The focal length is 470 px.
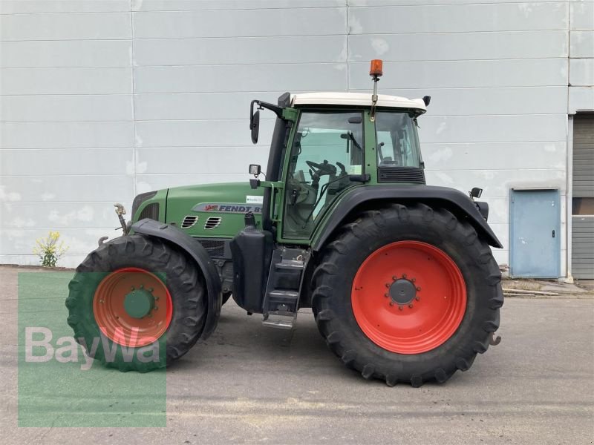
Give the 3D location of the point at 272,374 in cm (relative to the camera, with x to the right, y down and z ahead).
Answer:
(-20, 125, 390)

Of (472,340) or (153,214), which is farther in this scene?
(153,214)

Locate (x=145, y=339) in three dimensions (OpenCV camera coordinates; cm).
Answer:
(-125, 96, 390)

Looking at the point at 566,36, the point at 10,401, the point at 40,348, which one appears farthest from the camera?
the point at 566,36

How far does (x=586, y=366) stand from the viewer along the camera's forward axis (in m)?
4.22

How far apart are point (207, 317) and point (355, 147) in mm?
1868

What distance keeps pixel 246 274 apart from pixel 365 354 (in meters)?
1.16

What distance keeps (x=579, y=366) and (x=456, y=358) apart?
1.45 m

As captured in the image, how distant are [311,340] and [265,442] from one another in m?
2.07

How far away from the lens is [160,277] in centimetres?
383

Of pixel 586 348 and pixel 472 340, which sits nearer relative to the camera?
pixel 472 340

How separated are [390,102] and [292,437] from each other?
2.72 metres

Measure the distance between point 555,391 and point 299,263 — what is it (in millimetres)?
2198

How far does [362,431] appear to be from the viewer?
2963 millimetres

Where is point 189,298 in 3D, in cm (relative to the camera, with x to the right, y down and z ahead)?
(-86, 61, 379)

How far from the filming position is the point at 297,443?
9.25 feet

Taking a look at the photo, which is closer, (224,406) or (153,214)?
(224,406)

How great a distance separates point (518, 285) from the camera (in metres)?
8.10

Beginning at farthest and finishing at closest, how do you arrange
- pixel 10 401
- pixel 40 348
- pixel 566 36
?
pixel 566 36
pixel 40 348
pixel 10 401

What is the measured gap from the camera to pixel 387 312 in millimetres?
3840

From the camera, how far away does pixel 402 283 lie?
381 cm

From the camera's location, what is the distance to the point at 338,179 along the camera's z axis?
4051 millimetres

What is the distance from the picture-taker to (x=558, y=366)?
4.21 metres
